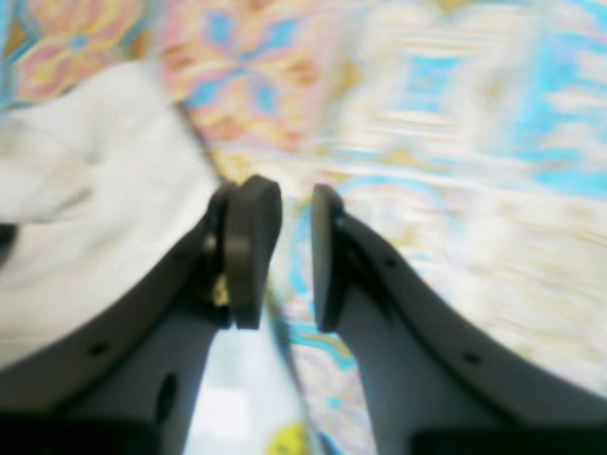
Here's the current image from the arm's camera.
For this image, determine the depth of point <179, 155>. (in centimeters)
17.4 centimeters
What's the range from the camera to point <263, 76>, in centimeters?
17.1 centimeters
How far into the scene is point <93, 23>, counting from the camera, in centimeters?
17.0 centimeters
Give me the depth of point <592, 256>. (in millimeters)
181 millimeters
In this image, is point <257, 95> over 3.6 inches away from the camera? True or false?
True
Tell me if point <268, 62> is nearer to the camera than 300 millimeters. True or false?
True
